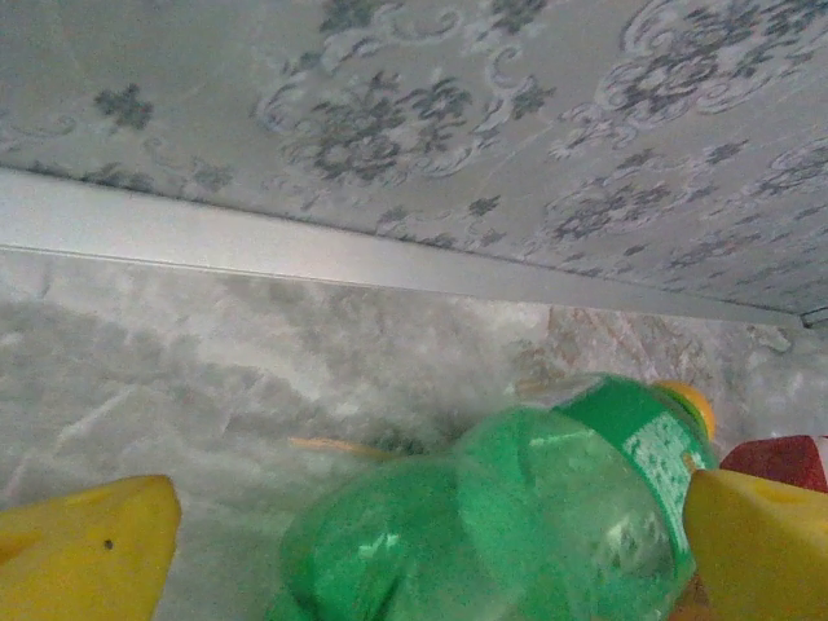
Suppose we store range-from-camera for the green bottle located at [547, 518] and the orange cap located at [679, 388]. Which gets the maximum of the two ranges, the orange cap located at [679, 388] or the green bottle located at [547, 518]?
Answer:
The orange cap.
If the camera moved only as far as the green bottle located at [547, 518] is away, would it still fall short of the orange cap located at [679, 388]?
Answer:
Yes.
